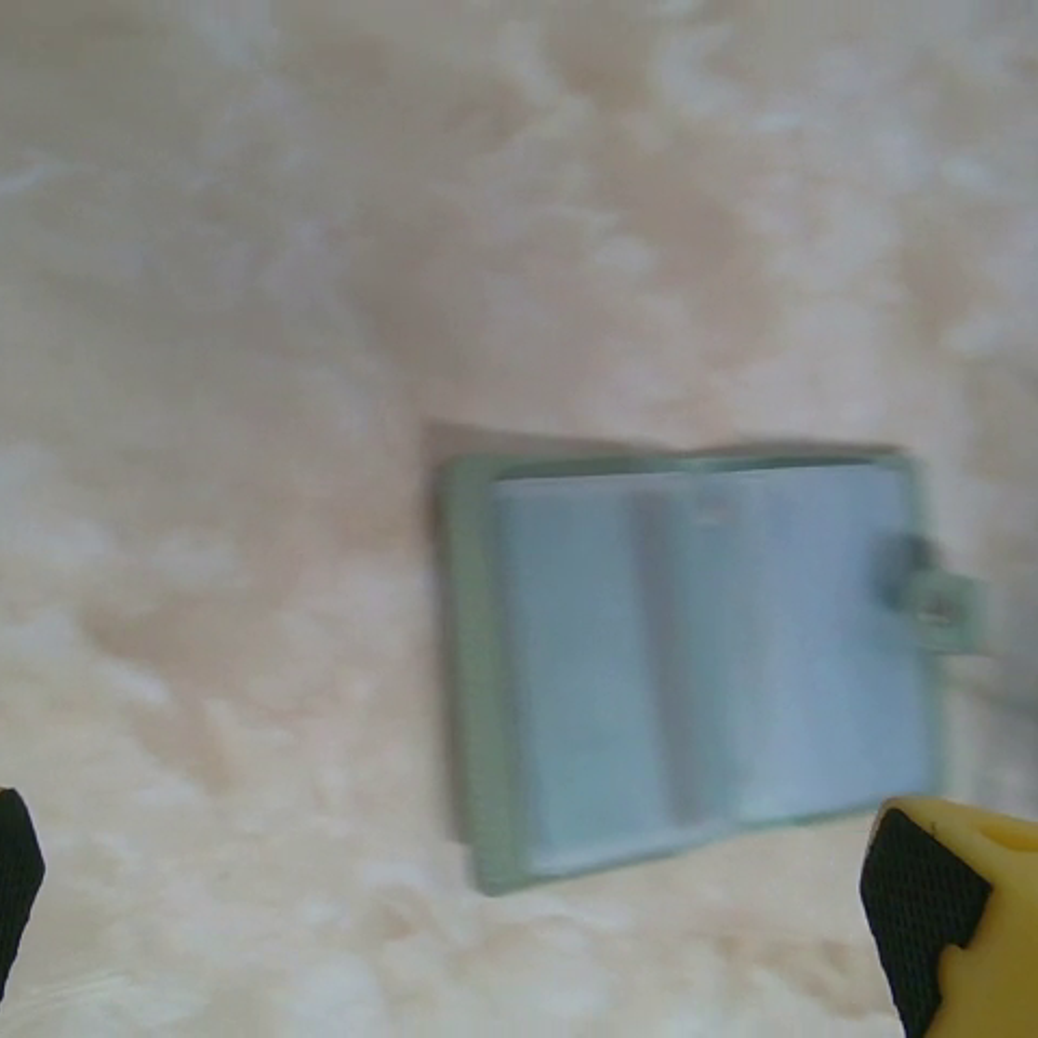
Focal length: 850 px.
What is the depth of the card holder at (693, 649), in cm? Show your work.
Real size ≈ 10.3 cm
Edges: (697, 452), (722, 836)
Size in the image = √((722 − 697)² + (836 − 452)²) = 385 px
Depth = focal length × real size ÷ size in the image = 850 × 10.3 ÷ 385 = 22.7 cm
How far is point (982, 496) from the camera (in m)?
0.276
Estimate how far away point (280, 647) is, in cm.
19.9
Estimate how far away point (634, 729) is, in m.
0.211
